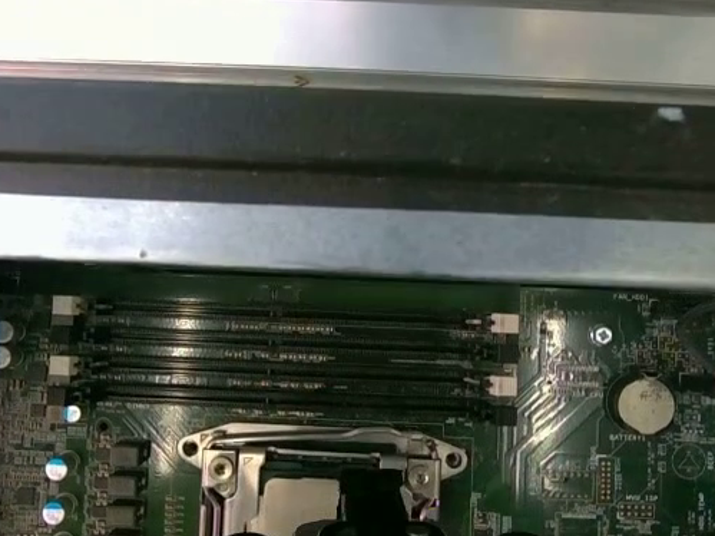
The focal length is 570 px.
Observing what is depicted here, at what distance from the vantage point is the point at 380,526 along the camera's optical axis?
0.376ft

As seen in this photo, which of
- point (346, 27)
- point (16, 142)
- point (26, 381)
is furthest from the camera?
point (346, 27)

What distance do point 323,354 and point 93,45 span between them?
16.3cm

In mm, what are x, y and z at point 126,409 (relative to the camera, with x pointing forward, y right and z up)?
(200, -83, -51)

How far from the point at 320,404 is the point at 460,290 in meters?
0.065

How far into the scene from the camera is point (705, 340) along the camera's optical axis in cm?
20.9

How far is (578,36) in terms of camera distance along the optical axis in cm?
24.7

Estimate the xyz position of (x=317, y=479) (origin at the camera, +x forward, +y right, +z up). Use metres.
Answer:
(0.193, -0.014, -0.072)

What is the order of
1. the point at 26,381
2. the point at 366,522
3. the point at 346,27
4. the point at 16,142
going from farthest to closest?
1. the point at 346,27
2. the point at 26,381
3. the point at 366,522
4. the point at 16,142

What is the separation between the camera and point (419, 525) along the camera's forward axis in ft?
0.380

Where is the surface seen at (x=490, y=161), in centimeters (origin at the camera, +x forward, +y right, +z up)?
(5.8, 1.3, 1.1)

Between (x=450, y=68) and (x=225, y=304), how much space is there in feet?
0.449

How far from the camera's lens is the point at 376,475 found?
14.6cm

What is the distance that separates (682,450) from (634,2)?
18.5cm

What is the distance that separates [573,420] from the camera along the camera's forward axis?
0.206m

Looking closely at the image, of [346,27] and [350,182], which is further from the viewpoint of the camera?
[346,27]

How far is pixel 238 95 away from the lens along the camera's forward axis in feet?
0.187

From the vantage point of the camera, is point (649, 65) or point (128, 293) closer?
point (128, 293)

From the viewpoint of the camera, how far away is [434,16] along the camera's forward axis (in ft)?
0.800

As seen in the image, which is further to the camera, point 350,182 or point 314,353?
point 314,353

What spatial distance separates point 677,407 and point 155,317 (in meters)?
0.191

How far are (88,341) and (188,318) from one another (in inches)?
1.41

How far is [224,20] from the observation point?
239mm
